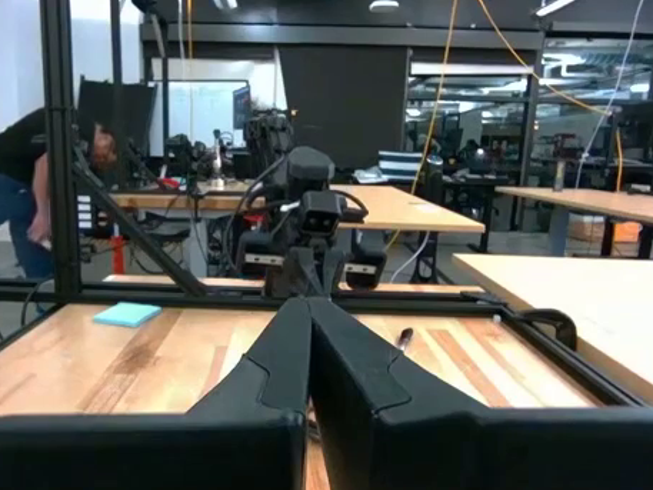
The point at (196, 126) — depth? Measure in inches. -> About 139.1 inches.
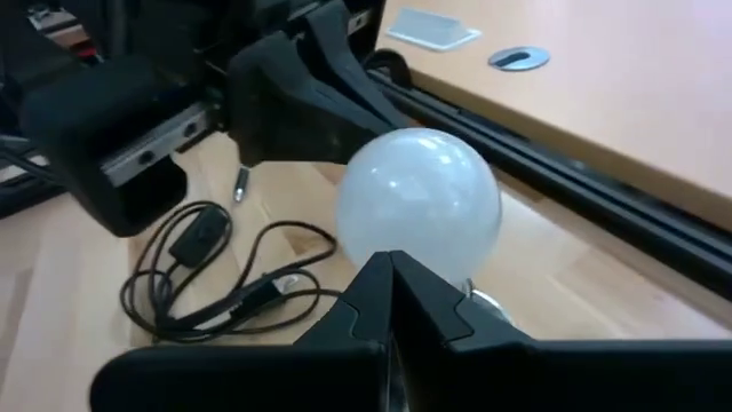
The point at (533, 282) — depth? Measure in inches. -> About 9.8 inches.
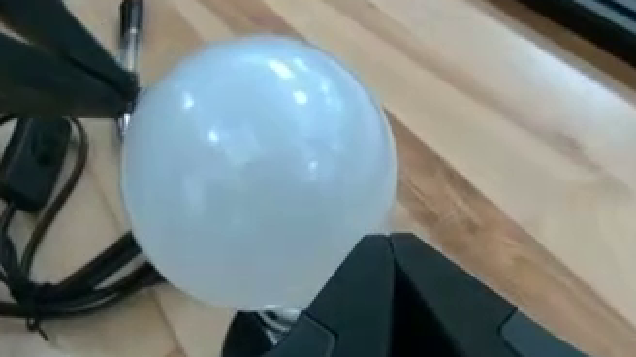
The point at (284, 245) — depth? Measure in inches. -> About 5.0 inches.
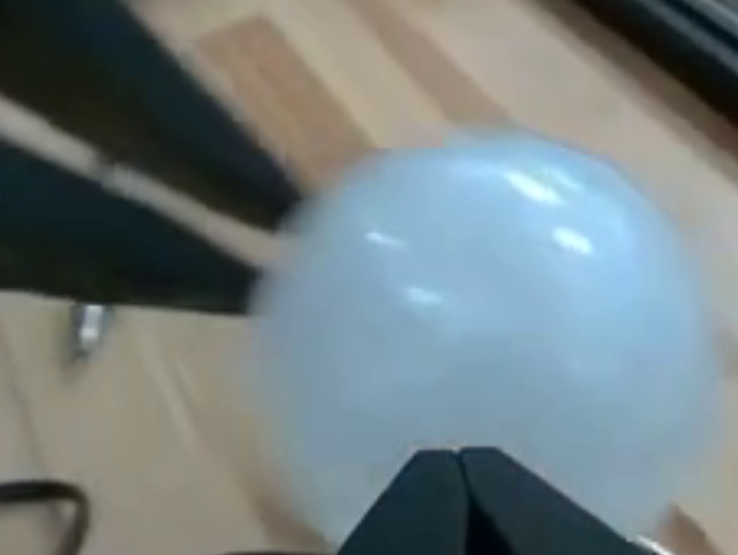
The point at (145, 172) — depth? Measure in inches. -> About 5.9 inches.
